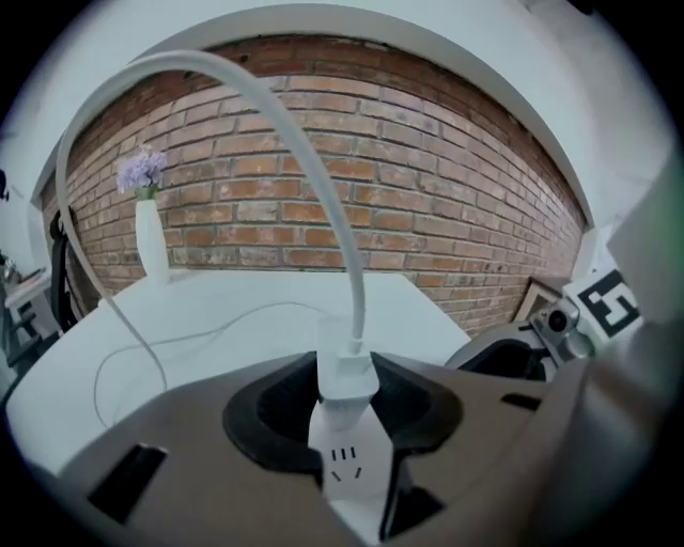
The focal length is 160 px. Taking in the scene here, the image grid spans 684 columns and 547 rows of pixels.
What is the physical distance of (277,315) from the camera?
0.870 feet

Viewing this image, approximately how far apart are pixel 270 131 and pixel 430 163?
1.423 feet

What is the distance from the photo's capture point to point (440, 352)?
8.08 inches

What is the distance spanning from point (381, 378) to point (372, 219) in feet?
1.313

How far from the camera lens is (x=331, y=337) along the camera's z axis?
0.098 meters

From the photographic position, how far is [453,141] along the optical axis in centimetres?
35.1

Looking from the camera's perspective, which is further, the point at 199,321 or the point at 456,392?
the point at 199,321

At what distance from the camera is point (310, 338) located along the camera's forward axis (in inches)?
8.91

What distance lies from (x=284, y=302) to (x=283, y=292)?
4.2 centimetres

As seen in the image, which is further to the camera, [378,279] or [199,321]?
[378,279]

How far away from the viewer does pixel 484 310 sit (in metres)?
0.642

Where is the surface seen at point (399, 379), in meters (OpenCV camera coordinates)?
(0.028, 0.052, 0.068)

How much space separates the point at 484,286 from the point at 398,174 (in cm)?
61.4

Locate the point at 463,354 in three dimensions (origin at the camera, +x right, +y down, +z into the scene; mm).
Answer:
(112, 75, 120)

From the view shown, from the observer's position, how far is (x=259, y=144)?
31.1cm

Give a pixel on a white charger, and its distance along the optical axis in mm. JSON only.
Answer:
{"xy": [344, 374], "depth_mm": 86}

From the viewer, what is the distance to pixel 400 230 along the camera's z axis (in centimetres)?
44.0

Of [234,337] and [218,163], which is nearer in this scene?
[234,337]
